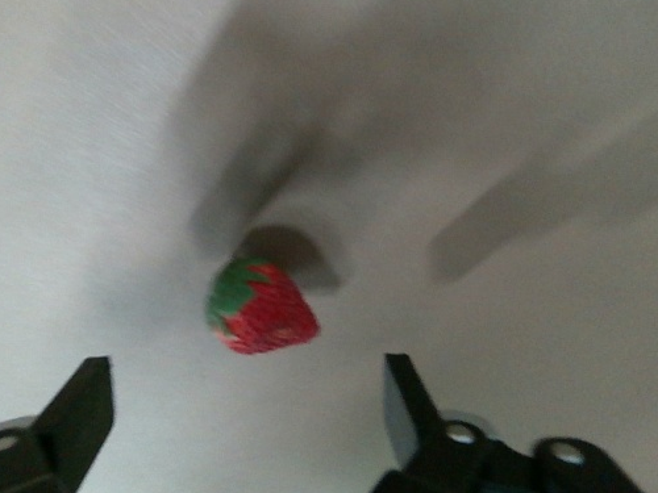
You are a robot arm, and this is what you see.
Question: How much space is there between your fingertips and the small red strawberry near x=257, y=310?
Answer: 0.018 meters.

